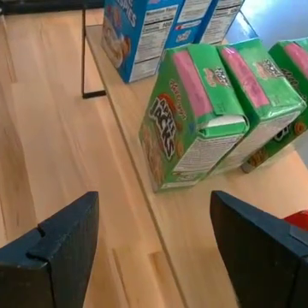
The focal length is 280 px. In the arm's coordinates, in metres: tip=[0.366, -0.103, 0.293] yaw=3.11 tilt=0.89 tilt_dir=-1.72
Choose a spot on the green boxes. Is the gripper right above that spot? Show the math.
Green boxes: pixel (239, 111)
Going straight down, the gripper lands at: (105, 278)
Error right in the picture ≈ 0.063 m
Error up in the picture ≈ 0.073 m
Picture right, in the arm's axes = (cos(yaw), sin(yaw)) = (cos(3.11), sin(3.11)) = (-1.000, 0.032)
Picture up, in the arm's axes = (-sin(yaw), cos(yaw)) = (-0.032, -1.000)
Move = error right × picture right + error up × picture up = 0.063 × (-1.000, 0.032) + 0.073 × (-0.032, -1.000) = (-0.065, -0.071) m
New position = tip + move = (0.366, -0.103) + (-0.065, -0.071) = (0.301, -0.174) m
Length of the move = √((-0.065)² + (-0.071)²) = 0.096 m
Lined up (within 0.02 m)? 0.096 ≥ 0.02, so no
